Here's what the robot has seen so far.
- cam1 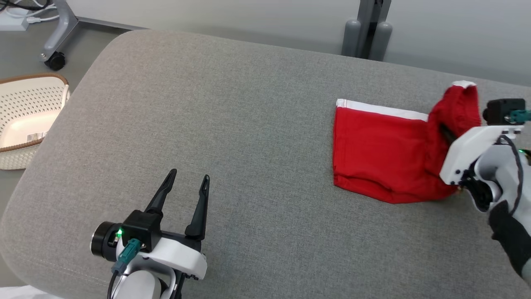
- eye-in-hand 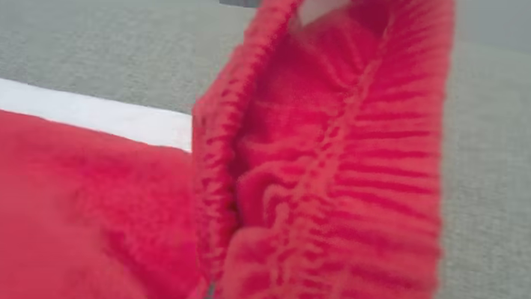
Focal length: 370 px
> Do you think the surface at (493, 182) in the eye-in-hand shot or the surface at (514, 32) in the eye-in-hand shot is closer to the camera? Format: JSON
{"answer": "surface at (493, 182) in the eye-in-hand shot"}
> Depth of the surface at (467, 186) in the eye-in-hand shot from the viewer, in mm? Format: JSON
{"answer_mm": 181}
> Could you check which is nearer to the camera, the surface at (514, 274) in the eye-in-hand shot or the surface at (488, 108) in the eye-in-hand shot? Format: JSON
{"answer": "surface at (514, 274) in the eye-in-hand shot"}
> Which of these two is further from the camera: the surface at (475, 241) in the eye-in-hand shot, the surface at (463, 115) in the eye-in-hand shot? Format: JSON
{"answer": "surface at (463, 115) in the eye-in-hand shot"}
